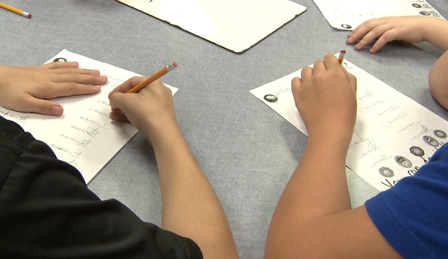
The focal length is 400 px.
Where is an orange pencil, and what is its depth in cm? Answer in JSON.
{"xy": [153, 77], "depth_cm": 60.3}
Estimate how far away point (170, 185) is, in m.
0.546
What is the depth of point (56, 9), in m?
0.859
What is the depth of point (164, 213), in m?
0.529
